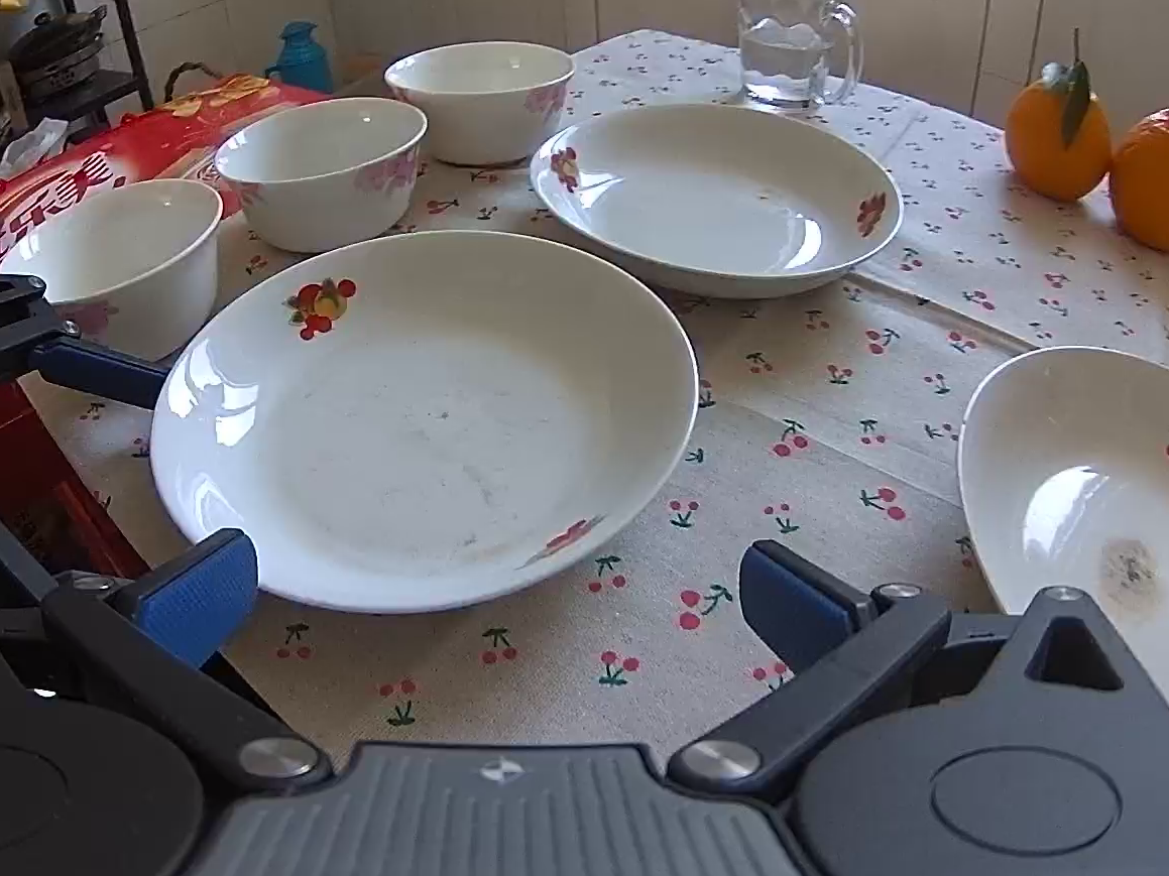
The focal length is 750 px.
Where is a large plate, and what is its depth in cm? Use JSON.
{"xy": [730, 201], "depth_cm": 38.3}
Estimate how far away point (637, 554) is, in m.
0.221
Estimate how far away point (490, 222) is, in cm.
38.2
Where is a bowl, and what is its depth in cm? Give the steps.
Location: (305, 196)
Edge pixels: (240, 197), (418, 150)
Size in the image = √((418 − 240)² + (197 − 150)²) = 184 px
True size ≈ 8.6 cm
Distance = focal length × true size ÷ size in the image = 750 × 8.6 ÷ 184 = 35.1 cm
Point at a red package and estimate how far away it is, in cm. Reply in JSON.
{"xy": [176, 137], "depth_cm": 60.4}
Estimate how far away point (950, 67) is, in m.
0.972
